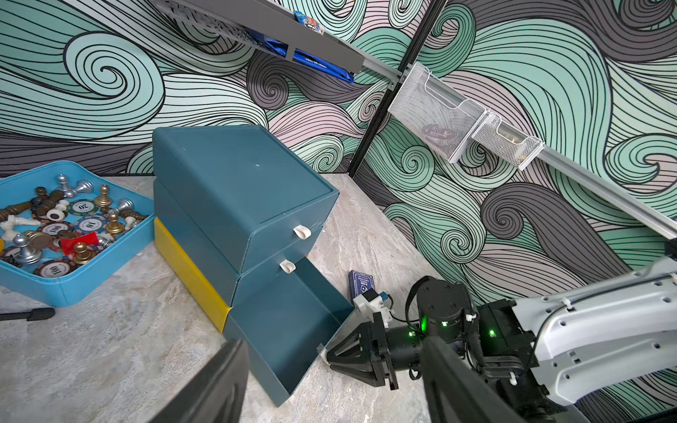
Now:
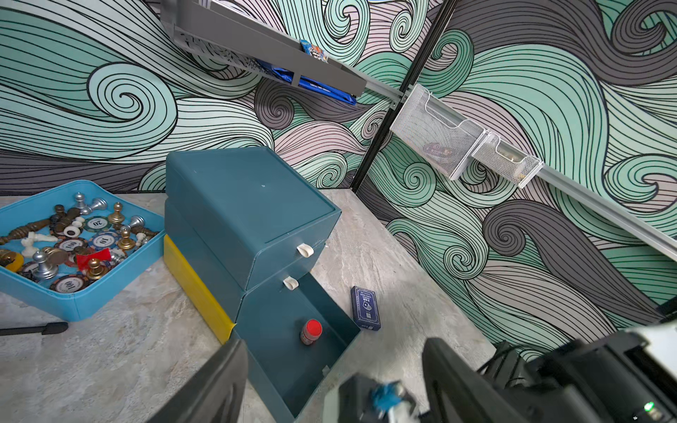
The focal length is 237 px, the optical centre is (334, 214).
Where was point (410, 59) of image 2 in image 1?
[410, 36]
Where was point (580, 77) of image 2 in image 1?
[585, 54]
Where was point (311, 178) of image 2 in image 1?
[307, 162]
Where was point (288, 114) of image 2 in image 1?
[282, 94]
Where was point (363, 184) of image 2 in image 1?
[360, 168]
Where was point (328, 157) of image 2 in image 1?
[324, 140]
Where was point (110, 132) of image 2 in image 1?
[92, 110]
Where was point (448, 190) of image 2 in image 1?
[447, 173]
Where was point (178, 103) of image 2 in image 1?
[165, 79]
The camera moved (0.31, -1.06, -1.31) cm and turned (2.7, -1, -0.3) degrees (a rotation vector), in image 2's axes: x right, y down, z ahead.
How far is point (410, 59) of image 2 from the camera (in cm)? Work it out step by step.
Match in image 1: (410, 36)
Lens distortion: small, but non-square pixels can throw off triangulation
Estimated depth ≈ 76.0 cm
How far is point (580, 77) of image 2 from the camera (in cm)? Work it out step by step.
Match in image 1: (585, 54)
Lens distortion: small, but non-square pixels can throw off triangulation
Estimated depth ≈ 53.3 cm
